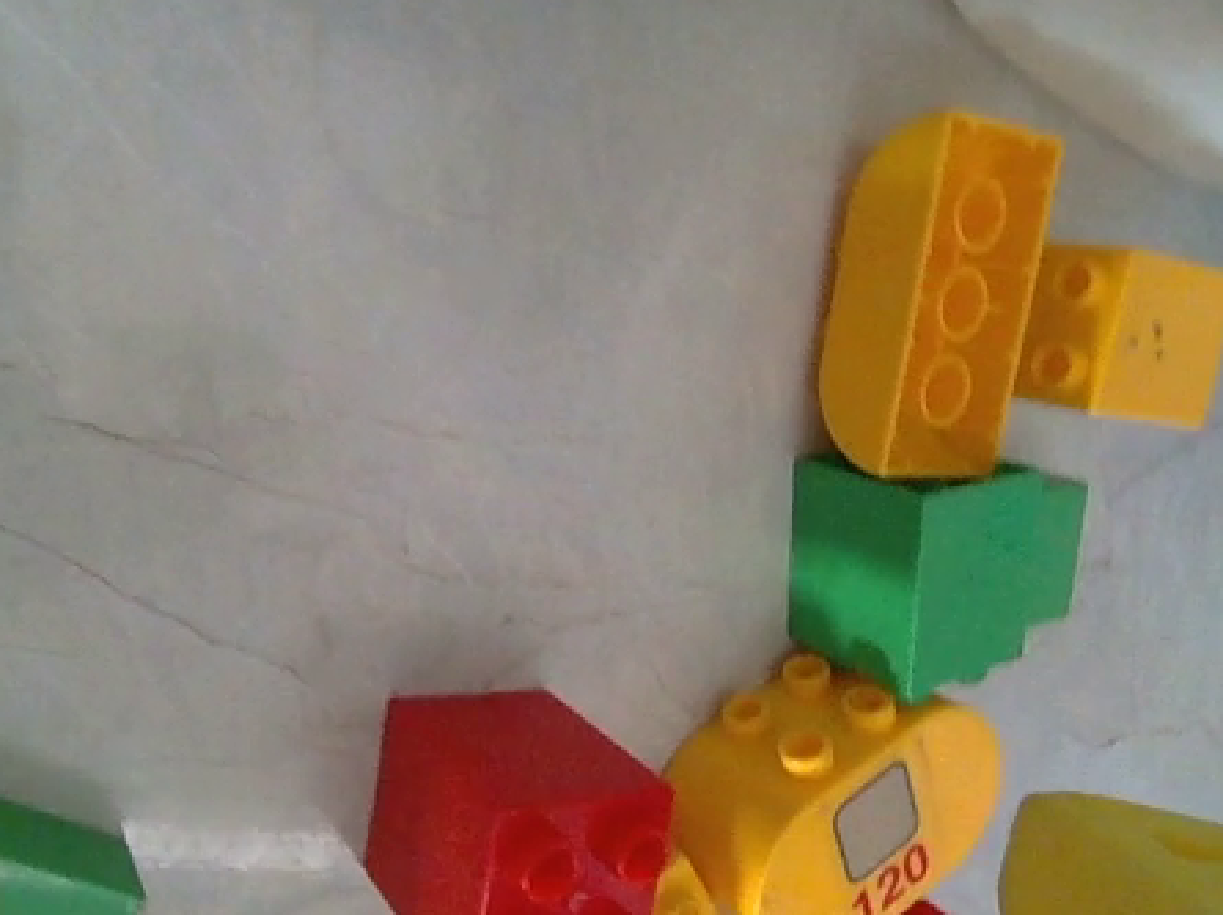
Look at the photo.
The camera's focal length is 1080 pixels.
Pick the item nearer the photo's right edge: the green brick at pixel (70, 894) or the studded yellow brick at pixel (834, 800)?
the studded yellow brick
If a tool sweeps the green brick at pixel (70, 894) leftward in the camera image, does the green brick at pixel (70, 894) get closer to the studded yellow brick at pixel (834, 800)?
no
